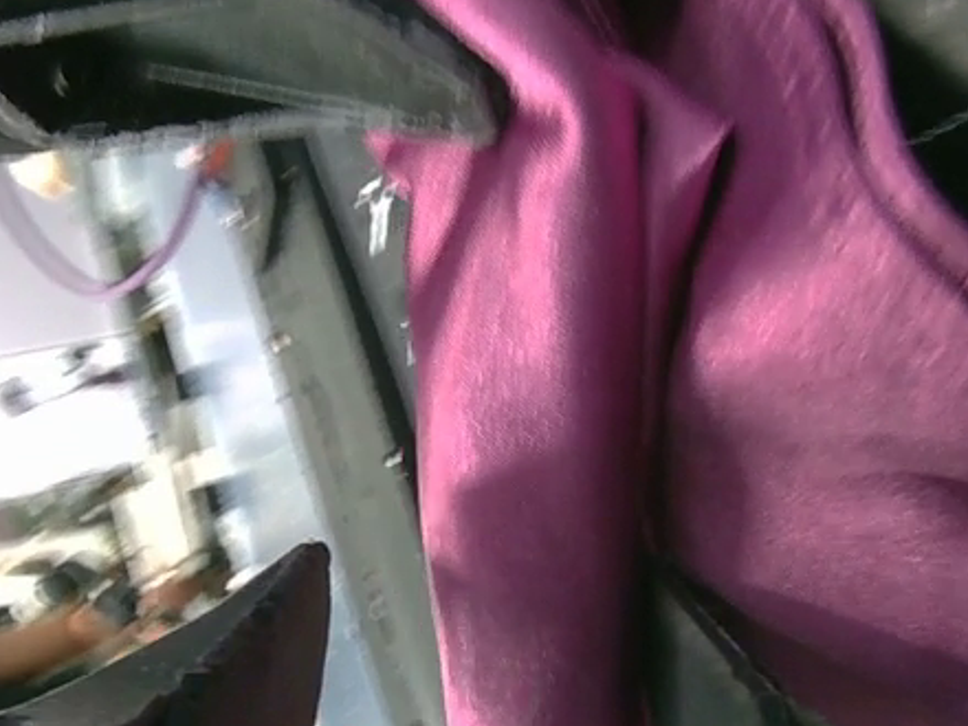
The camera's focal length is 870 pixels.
**Do you know how far the fingertips are from the cloth located at (711, 337) (meters)? Answer in JSON.**
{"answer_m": 0.061}

